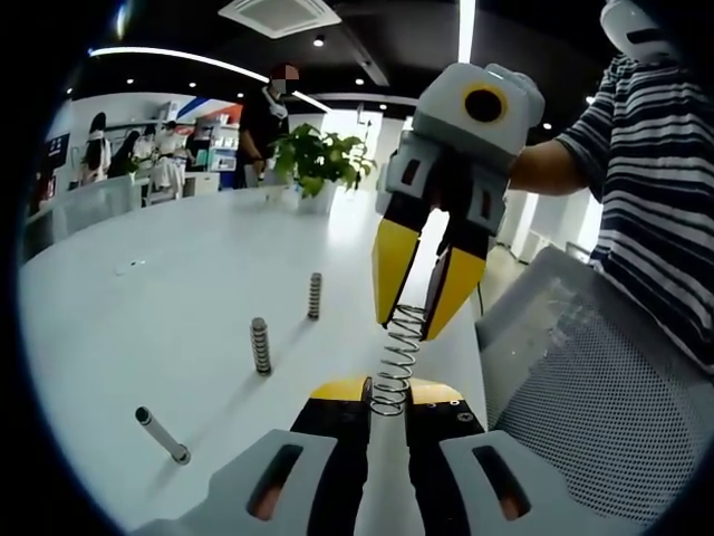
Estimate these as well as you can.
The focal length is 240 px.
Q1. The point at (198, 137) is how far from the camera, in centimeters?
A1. It's roughly 238.5 cm from the lens.

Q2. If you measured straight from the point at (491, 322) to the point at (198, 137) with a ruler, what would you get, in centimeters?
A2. I get 418.4 cm.

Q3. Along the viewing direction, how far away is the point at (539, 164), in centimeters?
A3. Depth: 24.3 cm.

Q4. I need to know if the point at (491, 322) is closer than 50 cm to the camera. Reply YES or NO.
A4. YES.

